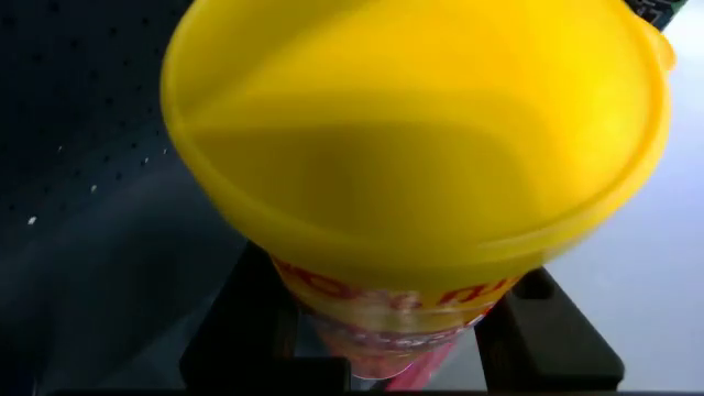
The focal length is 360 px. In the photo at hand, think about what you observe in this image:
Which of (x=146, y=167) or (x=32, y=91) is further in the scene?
(x=146, y=167)

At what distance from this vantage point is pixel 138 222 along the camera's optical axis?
329 millimetres

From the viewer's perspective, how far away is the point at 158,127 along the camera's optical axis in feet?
1.148

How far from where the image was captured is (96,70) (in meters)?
0.286

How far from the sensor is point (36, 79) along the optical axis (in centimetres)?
26.2

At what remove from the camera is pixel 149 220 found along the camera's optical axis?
13.04 inches

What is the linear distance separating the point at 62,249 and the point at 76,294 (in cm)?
5.1

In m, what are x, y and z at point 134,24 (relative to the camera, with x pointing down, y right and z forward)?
(-0.144, -0.179, 0.289)

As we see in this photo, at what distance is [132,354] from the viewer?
0.857ft

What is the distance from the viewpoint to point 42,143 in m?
0.285

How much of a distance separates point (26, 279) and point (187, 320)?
14.2cm

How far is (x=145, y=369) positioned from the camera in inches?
10.09

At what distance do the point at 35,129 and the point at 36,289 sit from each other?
0.128 meters

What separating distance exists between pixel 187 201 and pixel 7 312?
154 millimetres

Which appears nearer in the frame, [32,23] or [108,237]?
[32,23]

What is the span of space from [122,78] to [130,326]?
0.671 feet

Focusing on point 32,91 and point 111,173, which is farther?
point 111,173

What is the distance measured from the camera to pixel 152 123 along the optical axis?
1.126ft

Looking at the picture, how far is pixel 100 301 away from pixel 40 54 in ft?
0.620

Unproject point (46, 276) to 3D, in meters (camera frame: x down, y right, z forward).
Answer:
(0.061, -0.255, 0.294)

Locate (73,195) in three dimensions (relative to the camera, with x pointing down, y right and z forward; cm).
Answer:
(-0.6, -25.6, 32.2)
